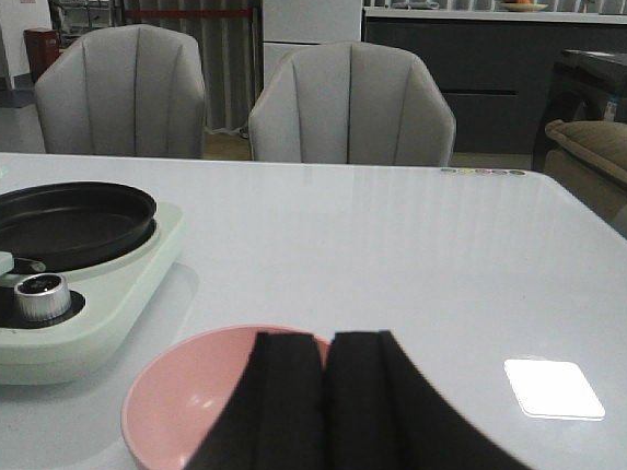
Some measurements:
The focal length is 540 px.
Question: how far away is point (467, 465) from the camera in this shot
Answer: 0.072 m

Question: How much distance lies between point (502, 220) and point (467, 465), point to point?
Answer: 0.689 m

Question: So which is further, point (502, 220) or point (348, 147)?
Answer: point (348, 147)

